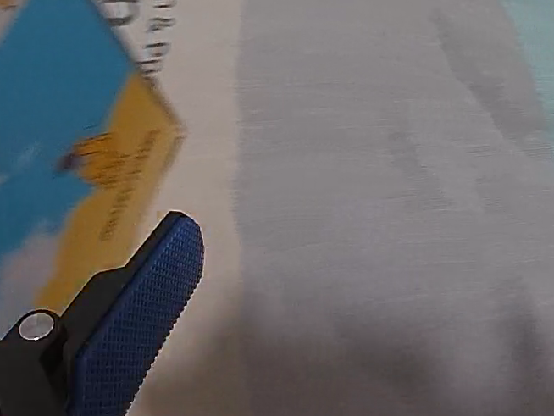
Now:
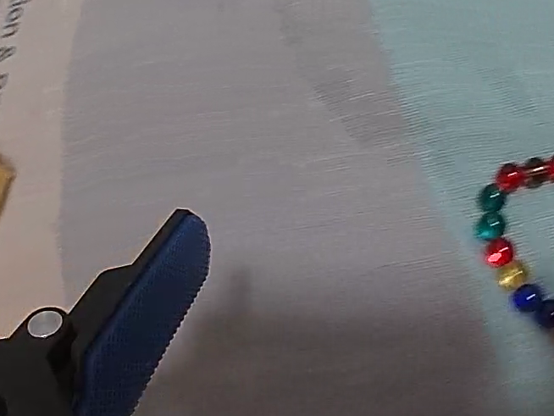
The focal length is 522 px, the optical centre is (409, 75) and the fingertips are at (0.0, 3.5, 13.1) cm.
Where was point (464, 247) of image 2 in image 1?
out of view
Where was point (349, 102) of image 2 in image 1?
[498, 102]
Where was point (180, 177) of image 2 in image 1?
[350, 152]
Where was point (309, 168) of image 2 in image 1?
[465, 151]
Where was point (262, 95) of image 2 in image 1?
[424, 89]
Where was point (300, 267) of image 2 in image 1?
[458, 229]
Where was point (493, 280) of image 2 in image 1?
out of view
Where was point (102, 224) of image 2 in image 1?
[280, 186]
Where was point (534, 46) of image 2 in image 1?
out of view
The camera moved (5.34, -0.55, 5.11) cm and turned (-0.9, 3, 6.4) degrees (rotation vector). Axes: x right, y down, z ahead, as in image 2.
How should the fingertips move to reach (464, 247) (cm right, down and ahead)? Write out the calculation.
Same point in image 1: out of view, so can't triangulate
Estimated depth ≈ 16.7 cm
Right of the camera ≈ 1.8 cm
Down from the camera ≈ 5.7 cm
From the fingertips = (right, down, depth) - fingertips = (1.8, 5.7, 16.7) - (0.0, 3.5, 13.1) = (1.8, 2.2, 3.6) cm
Between the fingers? no
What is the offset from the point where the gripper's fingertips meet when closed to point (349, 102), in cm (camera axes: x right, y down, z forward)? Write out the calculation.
Same point in image 1: (498, 102)
Lens distortion: small
With the camera's turn undone = (498, 102) rotated by (0.9, -3, -6.4) degrees = (472, 85)
Shift in x = 472 - 349 = 123 px
Pixels from centre = 472 - 409 = 63 px
Depth = (focal length * move right - pixels from centre * move ahead) / shift = (522 * 5.34 - 63 * 5.11) / 123 = (2787.48 - 321.93) / 123 = 2465.55 / 123 = 20.0 cm
Right of the camera = (x - centre x) * depth / focal length = (349 - 409) * 20.0 / 522 = -2.3 cm
Down from the camera = (y - centre y) * depth / focal length = (102 - 75) * 20.0 / 522 = 1.0 cm
From the fingertips = (right, down, depth) - fingertips = (-2.3, 1.0, 20.0) - (0.0, 3.5, 13.1) = (-2.3, -2.5, 6.9) cm
Between the fingers? no
